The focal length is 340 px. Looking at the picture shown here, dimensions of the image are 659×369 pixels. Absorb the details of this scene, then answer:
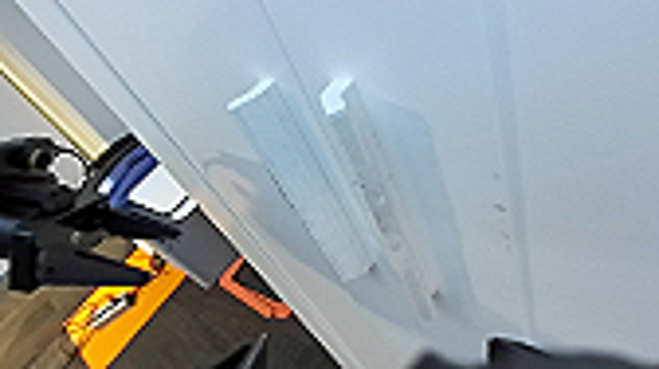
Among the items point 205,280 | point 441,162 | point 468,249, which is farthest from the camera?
point 205,280

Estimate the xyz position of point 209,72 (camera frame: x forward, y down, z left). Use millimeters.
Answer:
(264, -89, 85)

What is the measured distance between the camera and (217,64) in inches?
9.77

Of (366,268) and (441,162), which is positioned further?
(366,268)

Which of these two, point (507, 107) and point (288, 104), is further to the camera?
point (288, 104)

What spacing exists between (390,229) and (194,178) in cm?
35.4

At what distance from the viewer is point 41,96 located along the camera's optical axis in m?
1.587

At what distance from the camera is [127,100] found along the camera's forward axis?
41.0 cm

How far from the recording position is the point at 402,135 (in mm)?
182

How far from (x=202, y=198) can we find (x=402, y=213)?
381 mm

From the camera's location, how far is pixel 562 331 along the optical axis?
0.216 metres

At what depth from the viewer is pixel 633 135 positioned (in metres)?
0.115

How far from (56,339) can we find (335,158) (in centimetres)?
228.6

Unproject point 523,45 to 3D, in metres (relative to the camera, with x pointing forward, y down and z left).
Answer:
(0.116, -0.049, -0.069)

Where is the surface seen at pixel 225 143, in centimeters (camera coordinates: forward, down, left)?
(33.6, -4.4, 9.3)

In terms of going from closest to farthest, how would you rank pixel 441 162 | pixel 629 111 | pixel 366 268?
pixel 629 111 → pixel 441 162 → pixel 366 268

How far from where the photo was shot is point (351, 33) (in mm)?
157

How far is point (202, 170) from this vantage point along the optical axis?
0.451m

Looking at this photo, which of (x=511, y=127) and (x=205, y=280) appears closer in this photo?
(x=511, y=127)

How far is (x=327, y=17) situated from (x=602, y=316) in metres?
0.212

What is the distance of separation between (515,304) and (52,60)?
1842 millimetres

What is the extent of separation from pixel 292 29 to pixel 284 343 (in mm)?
1316

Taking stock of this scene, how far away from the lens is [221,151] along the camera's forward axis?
1.172 feet
